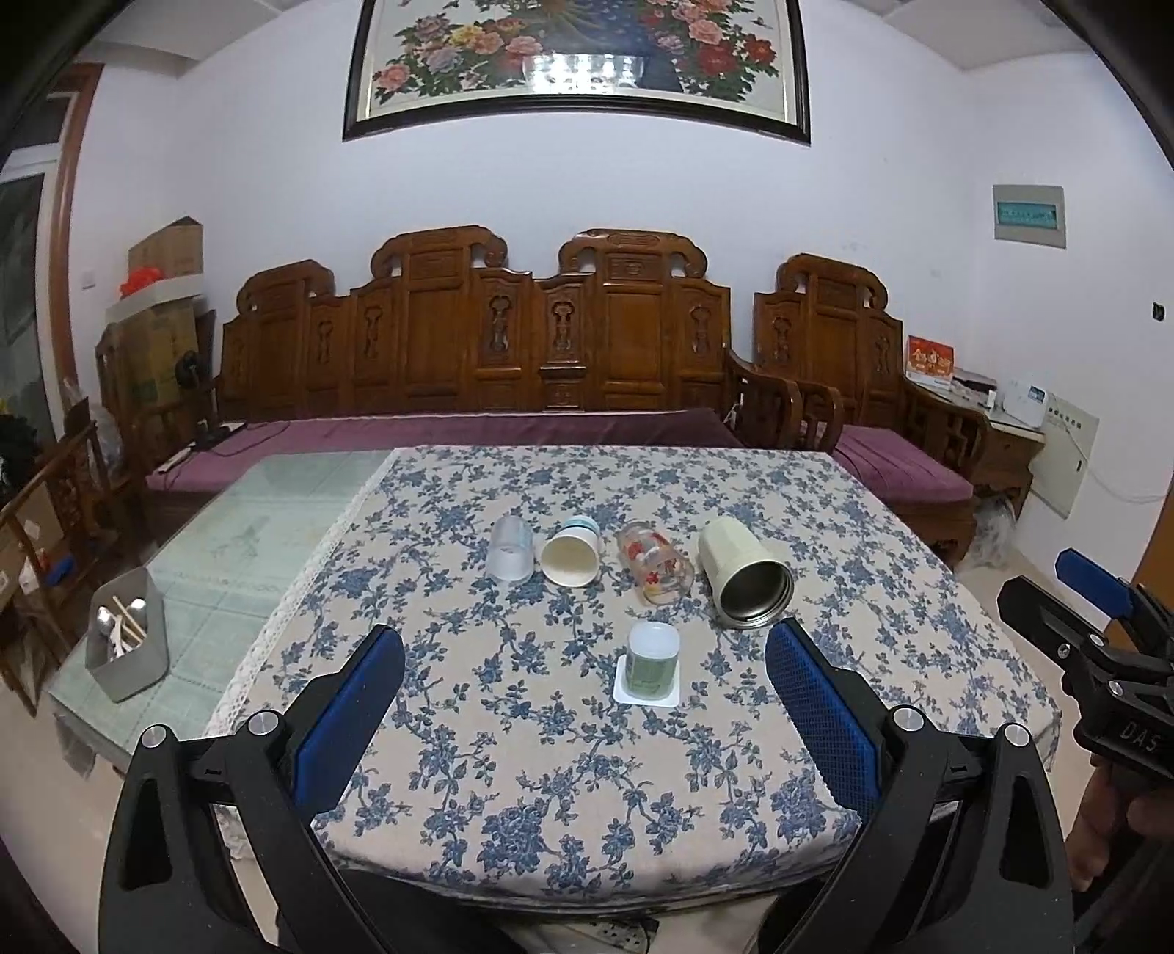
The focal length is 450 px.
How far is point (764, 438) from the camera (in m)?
1.17
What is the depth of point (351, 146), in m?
1.18
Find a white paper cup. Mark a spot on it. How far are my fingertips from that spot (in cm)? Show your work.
Where the fingertips would meet: pixel (585, 616), depth ≈ 13.1 cm
White paper cup: pixel (569, 558), depth ≈ 53.4 cm
Ahead = object depth − fingertip depth = 53.4 − 13.1 = 40.3 cm
Right of the fingertips ≈ -2.0 cm
Down from the fingertips ≈ 3.6 cm
Distance = √(ahead² + right² + down²) = √(40.3² + (-2.0)² + 3.6²) = 40.5 cm
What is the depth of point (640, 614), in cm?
50.0
